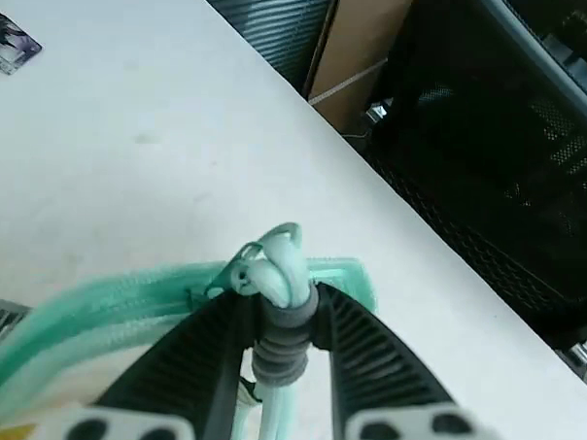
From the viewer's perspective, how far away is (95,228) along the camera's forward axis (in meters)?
0.357

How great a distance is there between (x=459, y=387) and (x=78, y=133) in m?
0.409

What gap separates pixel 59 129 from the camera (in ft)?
1.291

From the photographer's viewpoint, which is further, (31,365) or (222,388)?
(31,365)

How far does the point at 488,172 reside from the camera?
533 millimetres

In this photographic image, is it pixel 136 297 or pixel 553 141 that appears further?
pixel 553 141

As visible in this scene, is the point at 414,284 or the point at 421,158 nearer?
the point at 414,284

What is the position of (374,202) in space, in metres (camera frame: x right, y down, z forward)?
(0.089, -0.019, 0.477)

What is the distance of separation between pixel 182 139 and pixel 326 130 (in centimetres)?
16.9

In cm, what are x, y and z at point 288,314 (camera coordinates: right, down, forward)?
(-0.1, 2.6, 12.2)

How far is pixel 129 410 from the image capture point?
8.2 cm

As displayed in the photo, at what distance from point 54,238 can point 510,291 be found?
55.1 cm

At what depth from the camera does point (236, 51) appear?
529 millimetres

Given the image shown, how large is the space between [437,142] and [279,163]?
0.240m

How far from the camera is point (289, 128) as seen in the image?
493mm

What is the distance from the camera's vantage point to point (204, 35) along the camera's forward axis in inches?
20.68

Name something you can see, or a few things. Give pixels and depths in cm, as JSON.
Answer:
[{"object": "small card", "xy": [5, 42], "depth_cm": 41.3}, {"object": "pouch", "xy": [101, 299], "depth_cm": 13.2}]

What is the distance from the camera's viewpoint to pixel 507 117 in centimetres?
45.2
